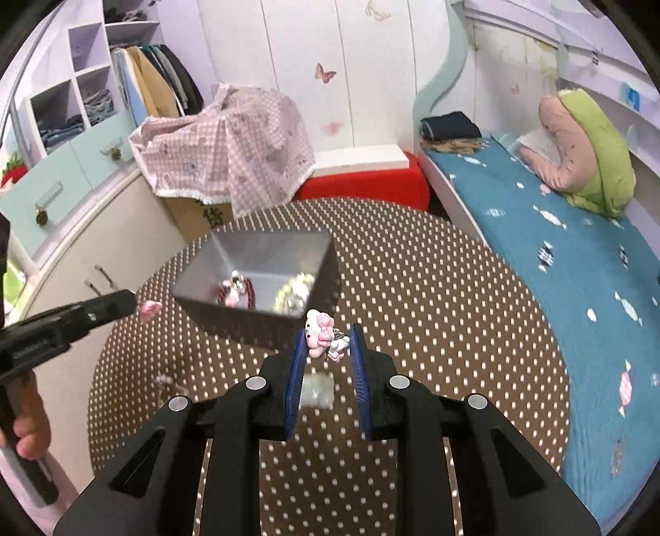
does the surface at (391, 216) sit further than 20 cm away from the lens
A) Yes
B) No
A) Yes
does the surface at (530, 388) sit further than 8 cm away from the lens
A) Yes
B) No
A) Yes
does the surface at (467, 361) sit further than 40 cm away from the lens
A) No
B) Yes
A) No
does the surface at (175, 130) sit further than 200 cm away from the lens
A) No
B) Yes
A) No
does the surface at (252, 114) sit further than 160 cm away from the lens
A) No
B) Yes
A) No
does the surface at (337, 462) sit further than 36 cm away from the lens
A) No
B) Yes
A) No
